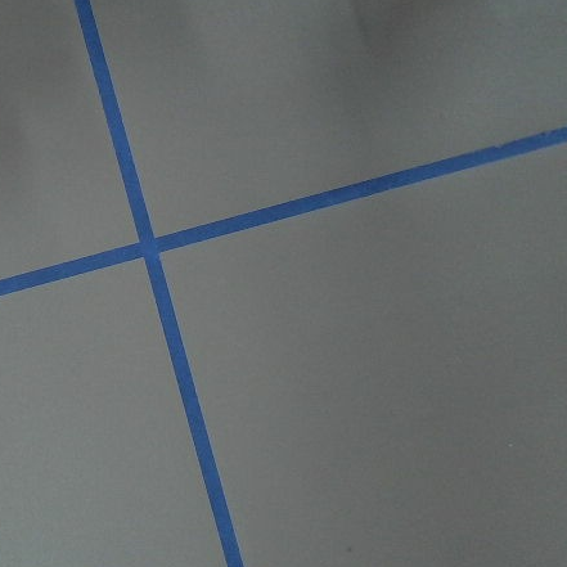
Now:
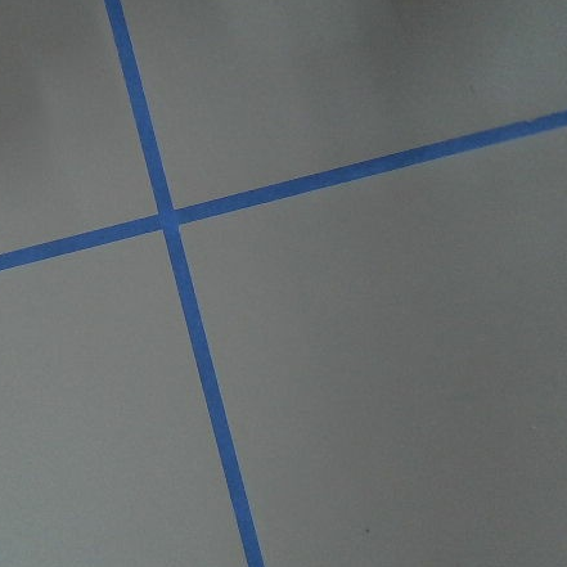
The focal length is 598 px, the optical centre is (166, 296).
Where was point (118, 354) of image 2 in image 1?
[102, 379]
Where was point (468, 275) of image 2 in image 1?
[441, 297]
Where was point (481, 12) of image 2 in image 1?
[449, 42]
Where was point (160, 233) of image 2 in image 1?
[141, 261]
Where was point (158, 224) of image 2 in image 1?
[139, 252]
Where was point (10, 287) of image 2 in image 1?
out of view
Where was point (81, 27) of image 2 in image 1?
[61, 62]
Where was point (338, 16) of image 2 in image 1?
[310, 47]
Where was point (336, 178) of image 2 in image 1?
[311, 204]
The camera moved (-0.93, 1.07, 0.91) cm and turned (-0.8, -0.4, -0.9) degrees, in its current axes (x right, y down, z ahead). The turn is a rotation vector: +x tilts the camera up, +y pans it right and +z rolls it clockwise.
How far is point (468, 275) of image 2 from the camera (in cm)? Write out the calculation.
Same point in image 1: (441, 297)
Lens distortion: small
With the camera's turn undone = (441, 297) rotated by (0.8, 0.4, 0.9) degrees = (446, 293)
Disparity in x = 446 - 468 = -22 px
Pixels from centre = 446 - 166 = 280 px
Depth = (focal length × move right - pixels from centre × move ahead) / disparity = (598 × (-0.93) - 280 × 0.91) / (-22) = (-556.14 - 254.8) / (-22) = -810.94 / (-22) = 36.9 cm
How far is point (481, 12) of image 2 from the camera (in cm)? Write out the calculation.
Same point in image 1: (449, 42)
Lens distortion: small
With the camera's turn undone = (449, 42) rotated by (0.8, 0.4, 0.9) degrees = (460, 36)
Disparity in y = 36 - 12 = 24 px
Pixels from centre = 36 - 296 = -260 px
Depth = (focal length × move down - pixels from centre × move ahead) / disparity = (598 × 1.07 - (-260) × 0.91) / 24 = (639.86 - (-236.6)) / 24 = 876.46 / 24 = 36.5 cm
